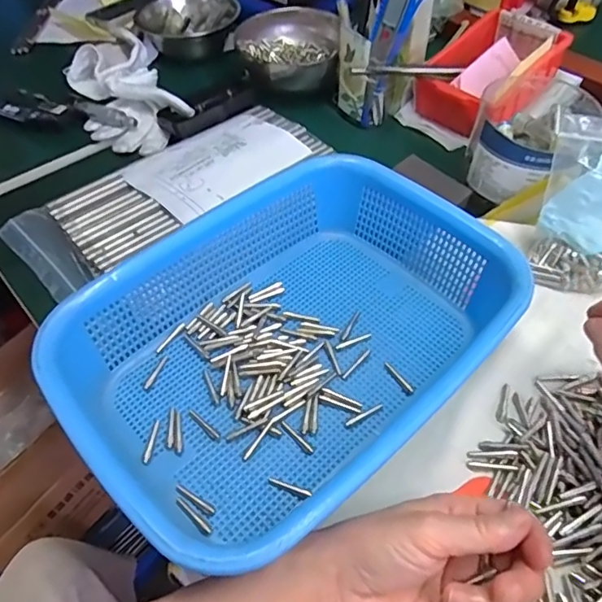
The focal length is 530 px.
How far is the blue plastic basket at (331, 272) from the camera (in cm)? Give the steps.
Endpoints: (107, 493), (461, 208)
True span ≈ 30.8 cm
Span in pixels = √((461 - 107)² + (493 - 208)²) = 454 px
Depth = focal length × true span / span in pixels = 530 × 30.8 / 454 = 36.0 cm
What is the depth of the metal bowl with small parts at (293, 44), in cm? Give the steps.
Endpoints: (234, 47), (338, 47)
True span ≈ 12.1 cm
Span in pixels = 338 - 234 = 104 px
Depth = focal length × true span / span in pixels = 530 × 12.1 / 104 = 61.7 cm
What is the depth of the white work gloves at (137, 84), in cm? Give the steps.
Endpoints: (82, 44), (162, 150)
True span ≈ 15.1 cm
Span in pixels = √((162 - 82)² + (150 - 44)²) = 133 px
Depth = focal length × true span / span in pixels = 530 × 15.1 / 133 = 60.2 cm
